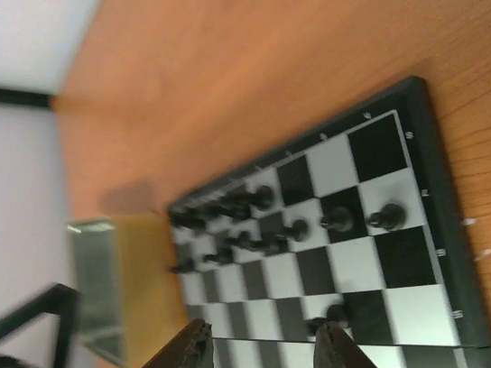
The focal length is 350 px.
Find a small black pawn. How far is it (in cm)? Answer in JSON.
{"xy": [390, 218], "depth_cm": 19.0}
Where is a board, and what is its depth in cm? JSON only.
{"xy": [405, 286], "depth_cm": 19.4}
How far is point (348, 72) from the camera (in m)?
0.227
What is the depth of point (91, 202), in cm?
60.1
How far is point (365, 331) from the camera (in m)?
0.214
